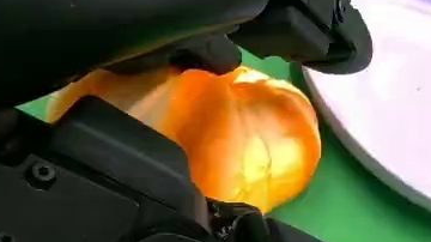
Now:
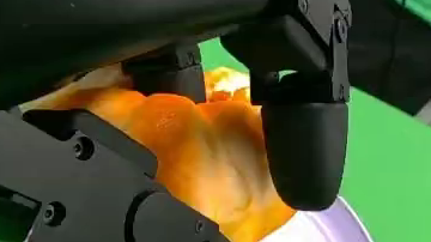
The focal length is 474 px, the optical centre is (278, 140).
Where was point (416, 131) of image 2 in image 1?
out of view
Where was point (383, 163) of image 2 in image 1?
out of view
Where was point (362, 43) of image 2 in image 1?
out of view
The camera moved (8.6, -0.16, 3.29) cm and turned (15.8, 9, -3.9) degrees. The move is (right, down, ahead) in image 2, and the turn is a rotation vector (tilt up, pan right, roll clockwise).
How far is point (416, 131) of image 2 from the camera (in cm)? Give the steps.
Match in image 1: out of view, so can't triangulate
Depth ≈ 55.3 cm
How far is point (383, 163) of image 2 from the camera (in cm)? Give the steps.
Match in image 1: out of view, so can't triangulate
Depth ≈ 44.3 cm
